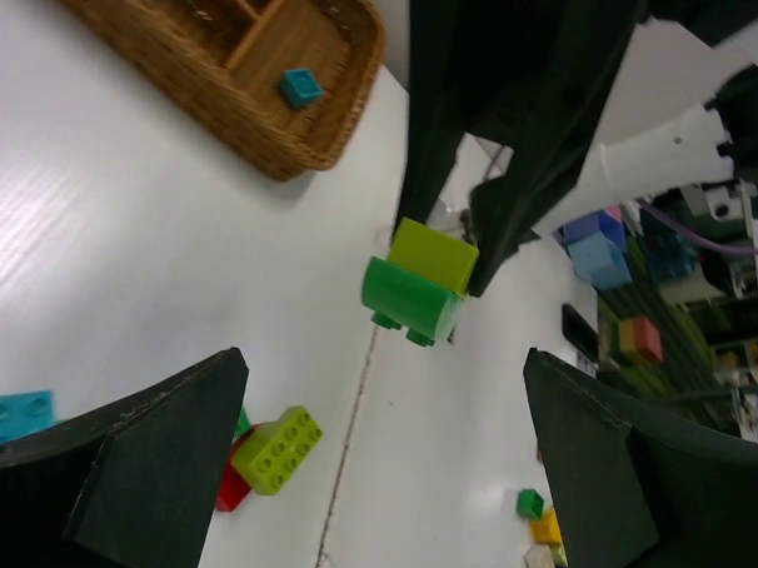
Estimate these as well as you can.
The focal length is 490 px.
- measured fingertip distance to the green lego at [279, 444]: 0.24 metres.
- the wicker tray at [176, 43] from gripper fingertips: 0.36 metres.
